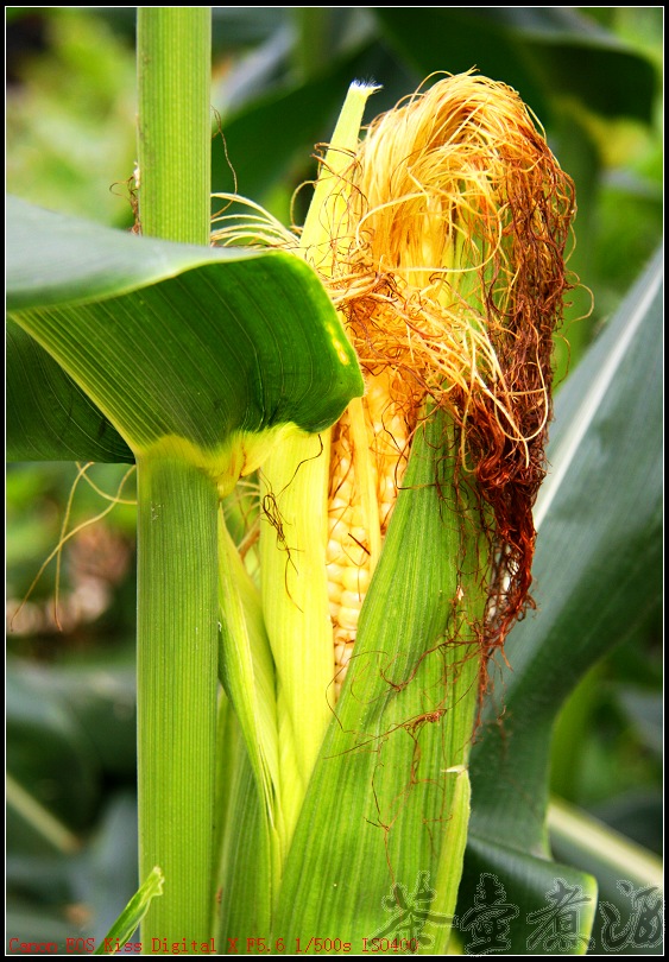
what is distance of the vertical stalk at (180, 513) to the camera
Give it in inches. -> 14.7 inches.
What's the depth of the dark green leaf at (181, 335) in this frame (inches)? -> Roughly 13.6 inches.
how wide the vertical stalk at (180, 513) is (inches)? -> 0.8 inches
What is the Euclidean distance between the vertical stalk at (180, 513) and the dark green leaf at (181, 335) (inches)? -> Best guess: 2.2 inches.
